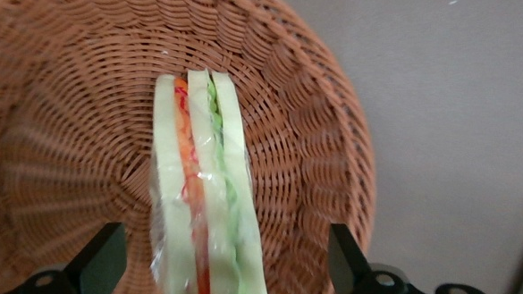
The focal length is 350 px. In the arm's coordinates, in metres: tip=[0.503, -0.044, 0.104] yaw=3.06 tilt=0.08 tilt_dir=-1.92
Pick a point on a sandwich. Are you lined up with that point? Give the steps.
Sandwich: at (206, 213)
Spot straight below the gripper: (232, 210)
Gap right in the picture ≈ -0.014 m
Gap up in the picture ≈ 0.000 m
Picture right, in the arm's axes = (cos(yaw), sin(yaw)) = (cos(3.06), sin(3.06)) = (-0.997, 0.082)
Picture up, in the arm's axes = (-sin(yaw), cos(yaw)) = (-0.082, -0.997)
Move = gap right × picture right + gap up × picture up = -0.014 × (-0.997, 0.082) + 0.000 × (-0.082, -0.997) = (0.014, -0.001) m
New position = tip + move = (0.503, -0.044) + (0.014, -0.001) = (0.517, -0.045) m
Distance to move = √(0.014² + (-0.001)²) = 0.014 m
Lined up (within 0.02 m)? 0.014 < 0.02, so yes
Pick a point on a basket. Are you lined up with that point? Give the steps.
Basket: at (74, 123)
Spot straight below the gripper: (232, 210)
Gap right in the picture ≈ -0.115 m
Gap up in the picture ≈ 0.043 m
Picture right, in the arm's axes = (cos(yaw), sin(yaw)) = (cos(3.06), sin(3.06)) = (-0.997, 0.082)
Picture up, in the arm's axes = (-sin(yaw), cos(yaw)) = (-0.082, -0.997)
Move = gap right × picture right + gap up × picture up = -0.115 × (-0.997, 0.082) + 0.043 × (-0.082, -0.997) = (0.111, -0.052) m
New position = tip + move = (0.503, -0.044) + (0.111, -0.052) = (0.614, -0.096) m
Distance to move = √(0.111² + (-0.052)²) = 0.123 m
Lined up (within 0.02 m)? 0.123 ≥ 0.02, so no
